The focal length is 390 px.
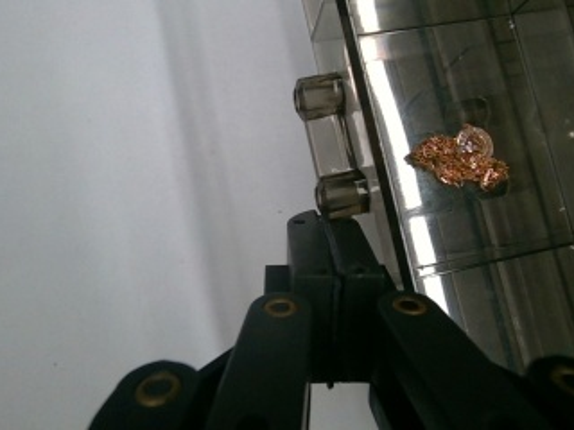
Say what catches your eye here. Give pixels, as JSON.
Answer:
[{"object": "small clear handle", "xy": [325, 149]}]

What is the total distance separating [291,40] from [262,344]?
0.166m

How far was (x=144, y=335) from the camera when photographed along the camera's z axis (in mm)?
167

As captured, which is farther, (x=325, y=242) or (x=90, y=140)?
(x=90, y=140)

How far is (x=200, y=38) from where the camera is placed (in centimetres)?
18.4

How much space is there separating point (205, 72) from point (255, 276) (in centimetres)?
9.8

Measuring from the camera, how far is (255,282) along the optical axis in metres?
0.174

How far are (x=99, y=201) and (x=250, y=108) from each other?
80 mm

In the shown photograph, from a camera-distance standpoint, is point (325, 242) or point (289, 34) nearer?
point (325, 242)

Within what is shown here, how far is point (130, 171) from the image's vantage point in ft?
0.572

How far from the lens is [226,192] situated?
17.8 cm

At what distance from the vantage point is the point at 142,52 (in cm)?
18.1

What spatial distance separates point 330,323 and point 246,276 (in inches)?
3.91

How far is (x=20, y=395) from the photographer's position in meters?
0.160

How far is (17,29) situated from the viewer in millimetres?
176

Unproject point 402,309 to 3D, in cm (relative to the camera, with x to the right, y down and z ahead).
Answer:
(2.1, 1.7, 7.1)

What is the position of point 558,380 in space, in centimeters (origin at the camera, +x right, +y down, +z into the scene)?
(3.8, 2.3, 5.5)

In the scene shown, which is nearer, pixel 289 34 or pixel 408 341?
pixel 408 341
